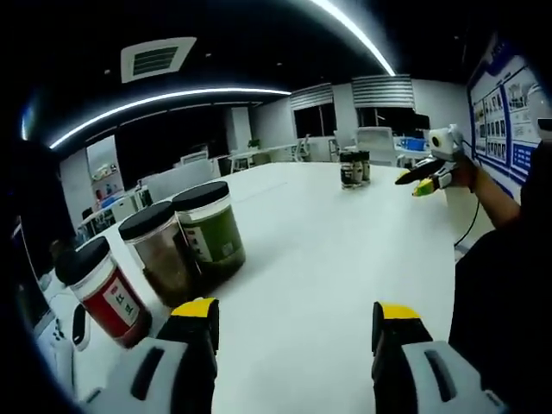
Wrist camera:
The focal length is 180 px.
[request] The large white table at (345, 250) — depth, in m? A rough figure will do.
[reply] 0.26 metres
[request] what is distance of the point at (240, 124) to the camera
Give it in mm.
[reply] 5432 millimetres
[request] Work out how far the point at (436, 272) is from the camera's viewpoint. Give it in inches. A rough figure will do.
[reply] 7 inches
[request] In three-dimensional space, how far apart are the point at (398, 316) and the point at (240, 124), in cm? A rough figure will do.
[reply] 657 centimetres
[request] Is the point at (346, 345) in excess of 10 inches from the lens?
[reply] No
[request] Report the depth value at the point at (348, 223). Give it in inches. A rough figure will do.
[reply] 13 inches
